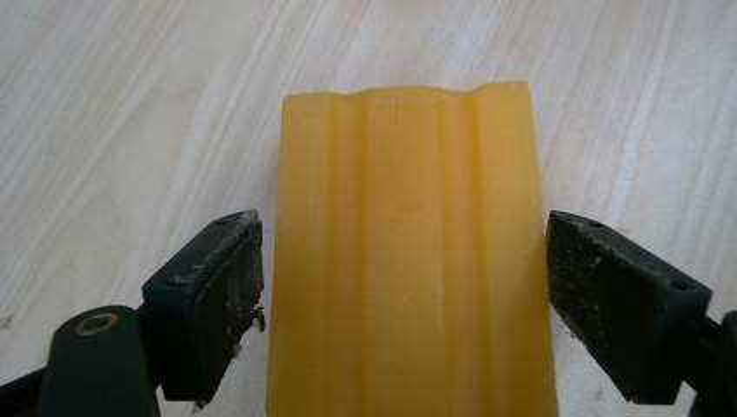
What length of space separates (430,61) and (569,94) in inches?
1.99

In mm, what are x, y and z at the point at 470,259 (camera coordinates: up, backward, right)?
(-13, -95, 26)

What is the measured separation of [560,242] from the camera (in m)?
0.087

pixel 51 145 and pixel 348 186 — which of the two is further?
pixel 51 145

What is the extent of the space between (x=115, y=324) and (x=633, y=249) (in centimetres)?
9.6

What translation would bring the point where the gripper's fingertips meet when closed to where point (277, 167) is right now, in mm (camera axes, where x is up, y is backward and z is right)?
(23, -26, -43)

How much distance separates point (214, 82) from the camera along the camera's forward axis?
0.150 meters

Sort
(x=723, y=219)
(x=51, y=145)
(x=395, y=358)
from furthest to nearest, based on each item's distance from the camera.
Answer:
(x=51, y=145)
(x=723, y=219)
(x=395, y=358)

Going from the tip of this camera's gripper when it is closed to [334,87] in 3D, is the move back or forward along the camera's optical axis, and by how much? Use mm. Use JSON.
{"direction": "forward", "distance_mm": 30}

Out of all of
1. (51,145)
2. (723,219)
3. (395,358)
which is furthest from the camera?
(51,145)

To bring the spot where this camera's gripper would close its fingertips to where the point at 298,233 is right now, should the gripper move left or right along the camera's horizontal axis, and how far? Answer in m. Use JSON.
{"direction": "left", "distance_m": 0.028}

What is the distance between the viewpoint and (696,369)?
0.062m

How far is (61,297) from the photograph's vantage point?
140 millimetres

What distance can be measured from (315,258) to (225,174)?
6.4 cm

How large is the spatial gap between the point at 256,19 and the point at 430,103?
9.4cm

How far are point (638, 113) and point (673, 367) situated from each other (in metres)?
0.094

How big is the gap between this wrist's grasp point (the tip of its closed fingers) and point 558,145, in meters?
0.064

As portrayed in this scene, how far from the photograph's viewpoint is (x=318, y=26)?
0.491ft

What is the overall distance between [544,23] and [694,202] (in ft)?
0.260

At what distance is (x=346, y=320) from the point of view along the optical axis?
9.5 cm

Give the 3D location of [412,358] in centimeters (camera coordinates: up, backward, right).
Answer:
(-3.6, -9.1, 1.1)

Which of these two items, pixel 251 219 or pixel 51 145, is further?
pixel 51 145

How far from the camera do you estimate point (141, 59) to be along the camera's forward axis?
0.157 meters

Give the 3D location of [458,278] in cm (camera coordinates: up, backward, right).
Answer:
(-1.8, -9.4, 2.2)

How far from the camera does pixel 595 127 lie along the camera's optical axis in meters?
0.128

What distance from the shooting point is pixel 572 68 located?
0.133 metres

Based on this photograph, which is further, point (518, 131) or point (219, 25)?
point (219, 25)
